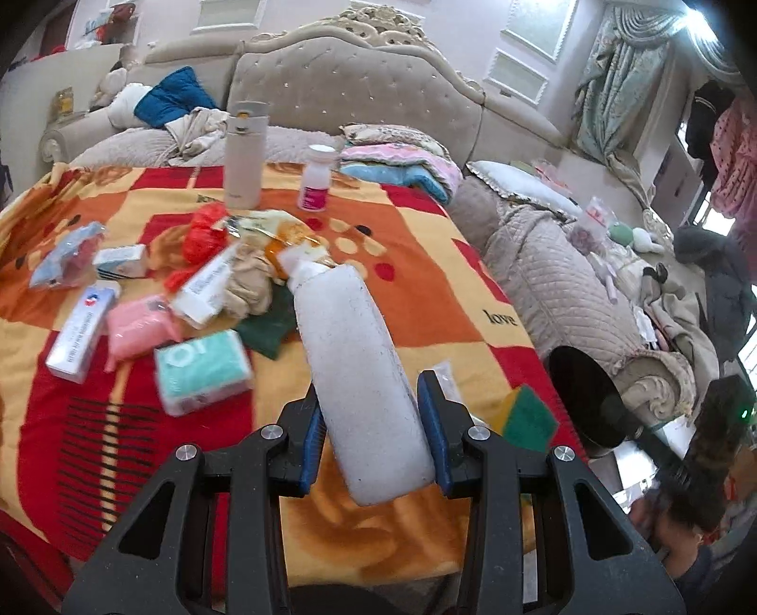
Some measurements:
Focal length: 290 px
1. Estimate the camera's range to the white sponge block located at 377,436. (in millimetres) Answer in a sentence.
In this image, the depth of the white sponge block located at 377,436 is roughly 84 millimetres.
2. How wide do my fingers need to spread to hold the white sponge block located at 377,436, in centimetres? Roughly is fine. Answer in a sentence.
The true width of the white sponge block located at 377,436 is 3 centimetres.
